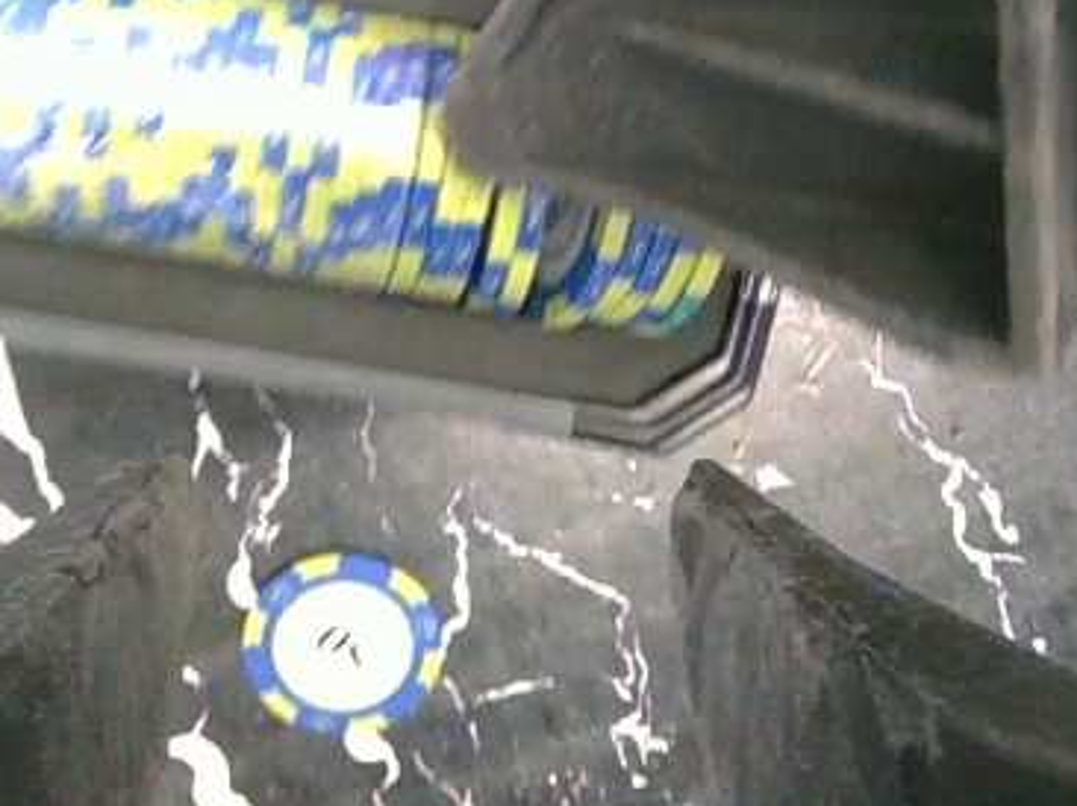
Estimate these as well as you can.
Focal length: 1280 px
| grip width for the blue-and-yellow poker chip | 3.9 centimetres. |
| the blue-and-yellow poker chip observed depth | 25.4 centimetres. |
